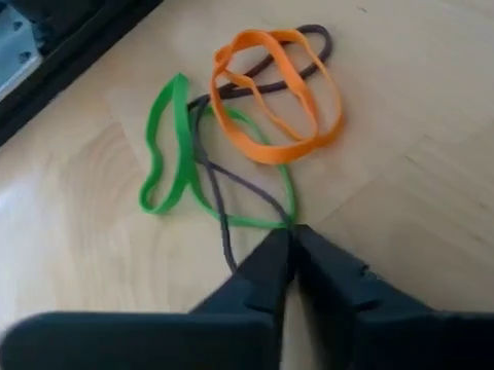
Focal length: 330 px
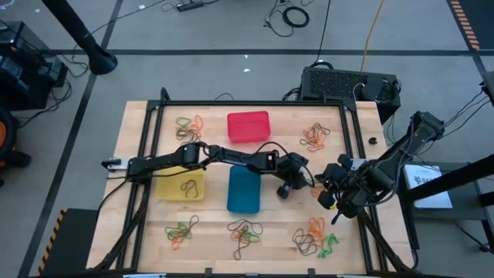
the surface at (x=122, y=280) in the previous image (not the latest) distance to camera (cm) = 12.8
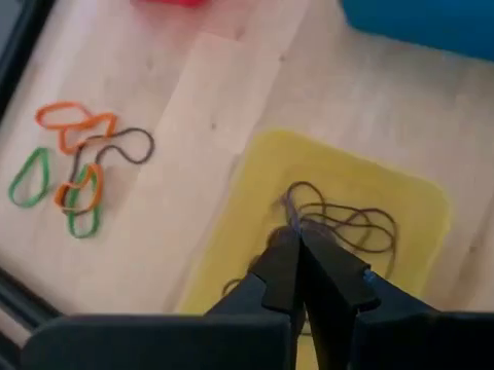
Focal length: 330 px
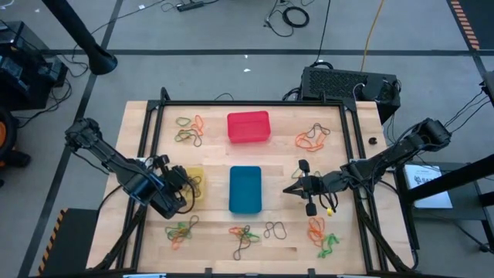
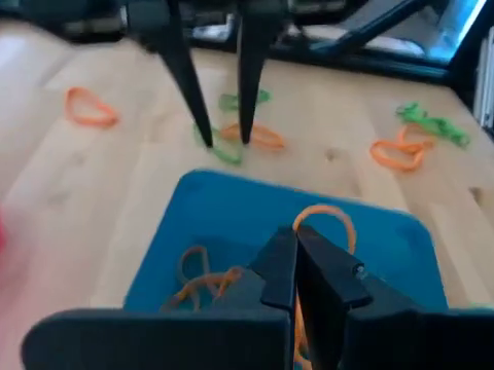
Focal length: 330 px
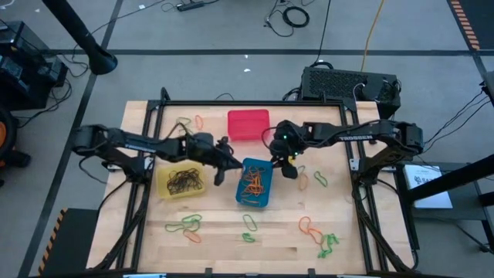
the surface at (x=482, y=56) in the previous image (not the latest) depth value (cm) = 50.6
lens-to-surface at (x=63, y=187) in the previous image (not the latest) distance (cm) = 30.4
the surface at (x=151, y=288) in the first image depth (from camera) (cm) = 12.1
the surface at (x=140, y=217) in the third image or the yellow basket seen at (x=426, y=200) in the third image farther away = surface at (x=140, y=217) in the third image
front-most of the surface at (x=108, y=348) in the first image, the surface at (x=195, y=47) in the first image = surface at (x=108, y=348) in the first image
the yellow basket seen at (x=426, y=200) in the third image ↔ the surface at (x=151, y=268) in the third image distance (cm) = 23.5
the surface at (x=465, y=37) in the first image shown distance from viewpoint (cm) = 10.4
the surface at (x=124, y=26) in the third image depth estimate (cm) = 35.7
